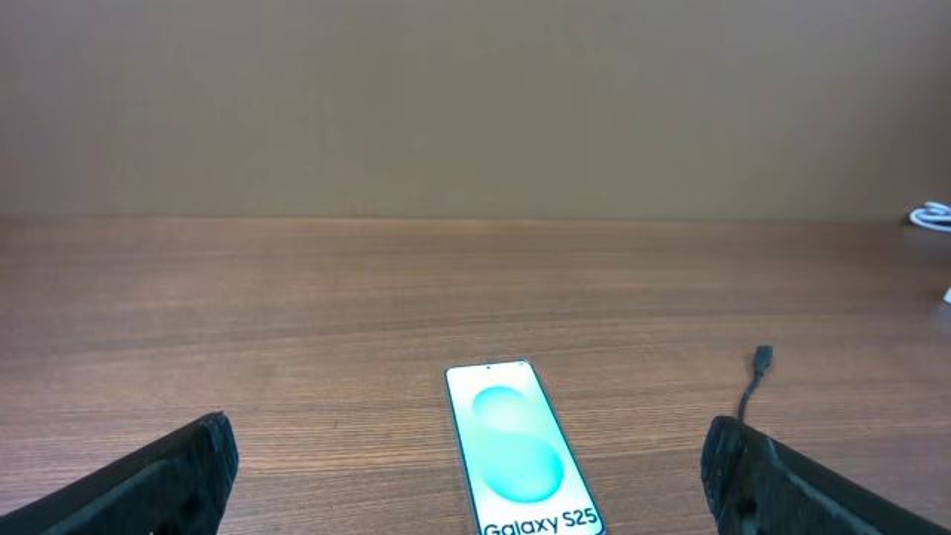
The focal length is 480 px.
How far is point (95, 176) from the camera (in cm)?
53.9
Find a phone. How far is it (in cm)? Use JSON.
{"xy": [529, 492], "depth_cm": 27.7}
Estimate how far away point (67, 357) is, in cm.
35.8
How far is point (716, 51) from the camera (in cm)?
57.2
